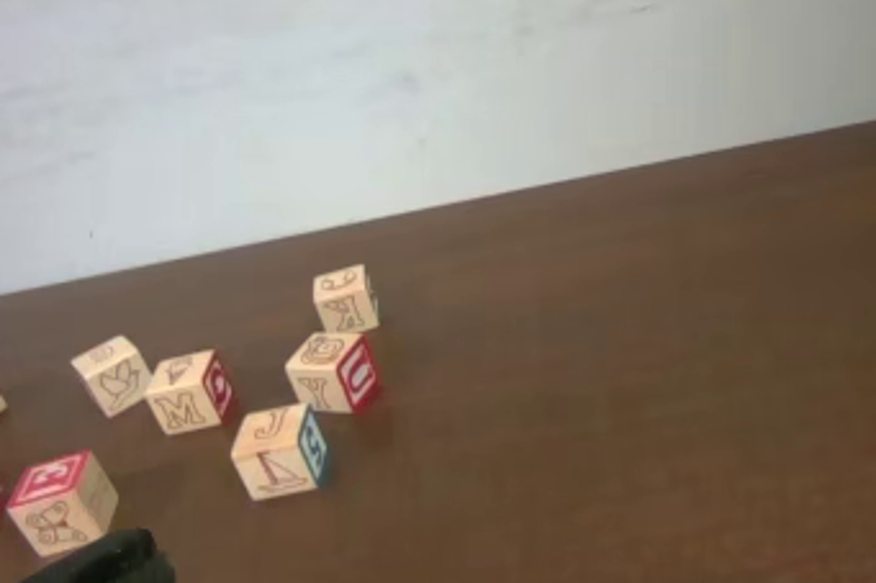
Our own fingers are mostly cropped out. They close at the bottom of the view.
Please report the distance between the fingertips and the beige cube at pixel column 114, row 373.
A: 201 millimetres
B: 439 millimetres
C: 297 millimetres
B
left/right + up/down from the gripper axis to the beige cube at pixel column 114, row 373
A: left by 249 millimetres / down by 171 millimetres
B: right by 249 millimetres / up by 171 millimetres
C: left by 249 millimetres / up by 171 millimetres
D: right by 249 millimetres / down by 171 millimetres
A
